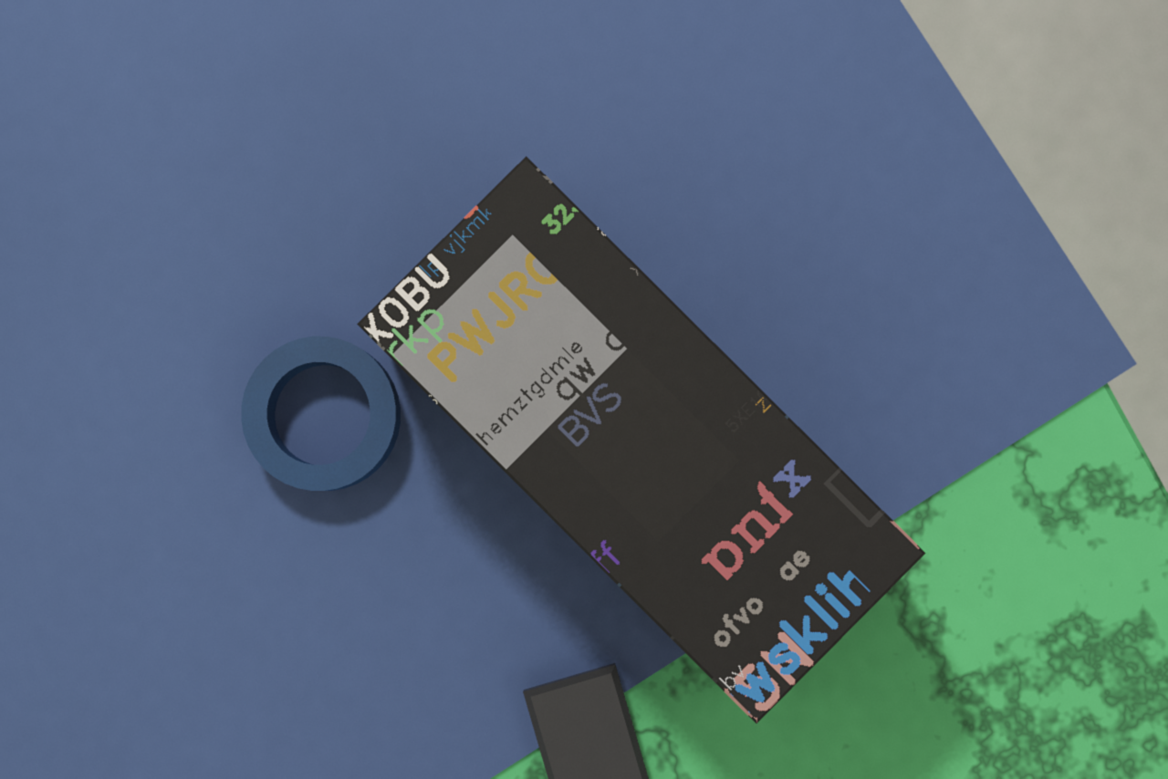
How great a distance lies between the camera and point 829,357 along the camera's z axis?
2.398 feet

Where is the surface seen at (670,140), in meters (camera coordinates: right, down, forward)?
(0.028, -0.079, 0.734)

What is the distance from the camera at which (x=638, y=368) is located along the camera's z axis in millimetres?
638

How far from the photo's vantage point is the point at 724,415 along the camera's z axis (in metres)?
0.638

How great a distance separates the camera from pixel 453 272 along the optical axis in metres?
0.640

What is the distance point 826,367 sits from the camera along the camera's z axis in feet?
2.398

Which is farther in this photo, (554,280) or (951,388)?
(951,388)

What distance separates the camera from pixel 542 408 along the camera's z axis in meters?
0.638

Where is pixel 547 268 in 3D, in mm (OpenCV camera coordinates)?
(-10, -34, 640)

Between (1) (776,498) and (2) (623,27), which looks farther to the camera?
(2) (623,27)

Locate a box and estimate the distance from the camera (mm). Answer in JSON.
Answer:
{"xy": [641, 439], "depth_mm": 637}

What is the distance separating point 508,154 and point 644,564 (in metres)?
0.163

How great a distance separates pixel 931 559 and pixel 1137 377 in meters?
0.644

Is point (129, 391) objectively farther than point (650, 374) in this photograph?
Yes

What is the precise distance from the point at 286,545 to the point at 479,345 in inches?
5.00

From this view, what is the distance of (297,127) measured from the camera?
2.411ft

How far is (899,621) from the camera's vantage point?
0.729 m

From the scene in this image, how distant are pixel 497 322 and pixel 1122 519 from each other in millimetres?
223
